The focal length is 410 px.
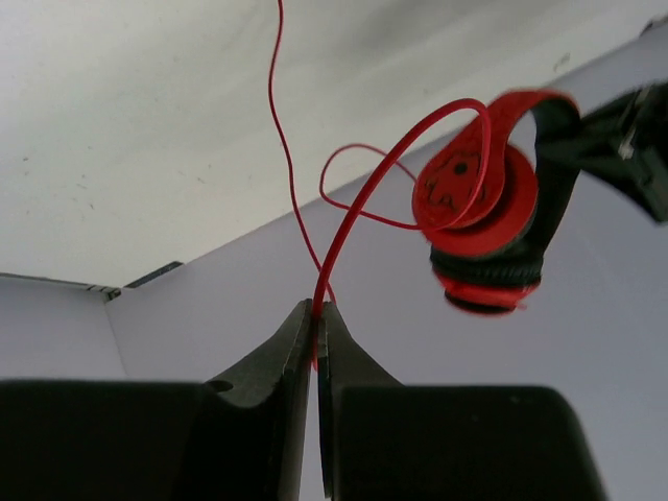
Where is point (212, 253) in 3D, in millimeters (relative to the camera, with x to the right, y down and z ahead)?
(-224, -7, 750)

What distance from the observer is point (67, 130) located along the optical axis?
1.145 feet

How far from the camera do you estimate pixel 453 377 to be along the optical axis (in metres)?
0.644

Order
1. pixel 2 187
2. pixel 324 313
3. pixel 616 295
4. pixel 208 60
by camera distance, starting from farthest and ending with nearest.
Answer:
pixel 616 295, pixel 2 187, pixel 208 60, pixel 324 313

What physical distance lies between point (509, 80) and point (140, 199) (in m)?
0.556

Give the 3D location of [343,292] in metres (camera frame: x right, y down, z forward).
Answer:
(0.016, 0.061, 0.698)

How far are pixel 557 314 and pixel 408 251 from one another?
9.92 inches

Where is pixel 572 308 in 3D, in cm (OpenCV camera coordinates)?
(37.1, 8.0, 63.1)

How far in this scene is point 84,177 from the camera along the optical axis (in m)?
0.414

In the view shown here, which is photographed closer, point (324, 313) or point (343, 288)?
point (324, 313)

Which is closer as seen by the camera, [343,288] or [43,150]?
[43,150]

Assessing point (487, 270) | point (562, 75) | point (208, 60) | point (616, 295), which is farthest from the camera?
point (562, 75)

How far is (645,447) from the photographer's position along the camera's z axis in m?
0.584

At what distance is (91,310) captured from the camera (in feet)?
2.388

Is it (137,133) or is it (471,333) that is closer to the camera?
(137,133)

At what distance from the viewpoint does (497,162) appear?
258 mm

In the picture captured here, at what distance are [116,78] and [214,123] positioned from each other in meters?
0.113

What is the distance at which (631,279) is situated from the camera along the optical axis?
62.3cm

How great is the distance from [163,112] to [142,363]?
1.726 ft

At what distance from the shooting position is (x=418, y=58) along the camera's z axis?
0.471m

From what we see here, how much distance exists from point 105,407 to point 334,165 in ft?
2.032

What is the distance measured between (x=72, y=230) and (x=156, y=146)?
0.563 feet

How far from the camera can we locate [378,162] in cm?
69.5
